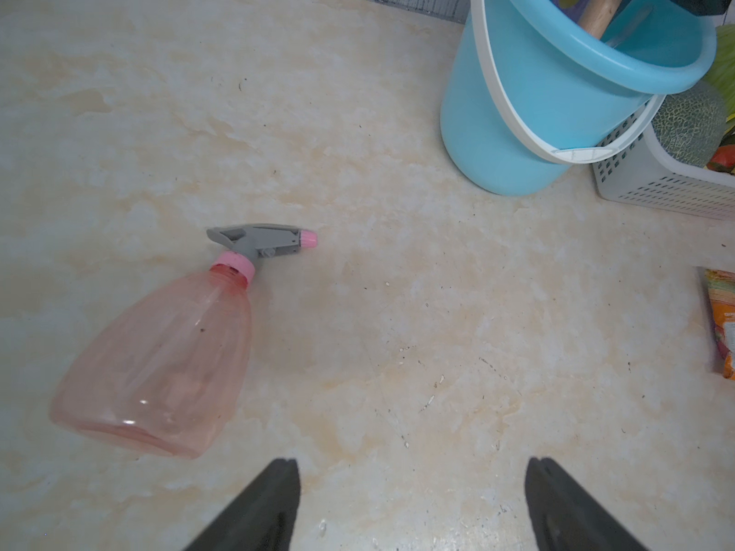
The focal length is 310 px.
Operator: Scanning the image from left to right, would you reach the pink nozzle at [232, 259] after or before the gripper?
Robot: before
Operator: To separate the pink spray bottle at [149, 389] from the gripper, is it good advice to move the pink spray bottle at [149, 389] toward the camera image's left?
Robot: yes
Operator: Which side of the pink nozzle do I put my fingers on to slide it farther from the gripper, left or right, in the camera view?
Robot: right
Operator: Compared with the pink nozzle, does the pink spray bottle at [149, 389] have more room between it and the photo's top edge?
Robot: yes
